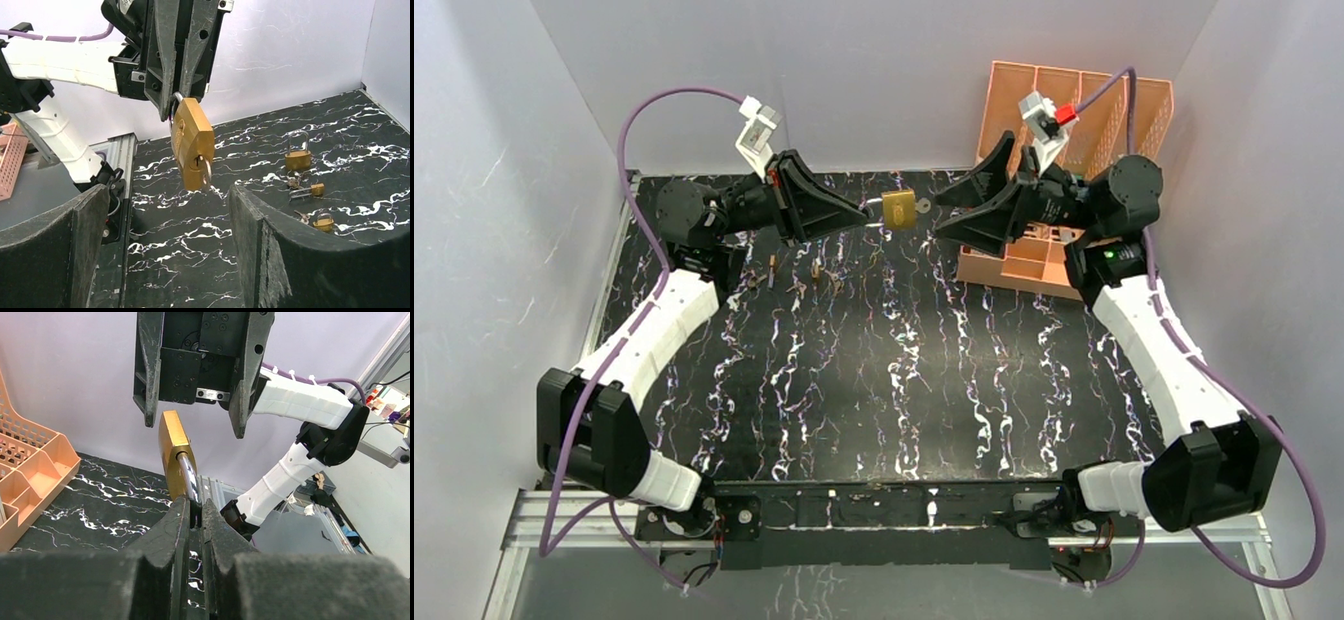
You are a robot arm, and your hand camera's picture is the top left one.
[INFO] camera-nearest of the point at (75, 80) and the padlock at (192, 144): padlock at (192, 144)
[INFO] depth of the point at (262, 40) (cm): 77.7
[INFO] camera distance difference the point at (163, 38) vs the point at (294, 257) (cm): 16.3
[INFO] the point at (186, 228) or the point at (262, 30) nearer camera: point at (186, 228)
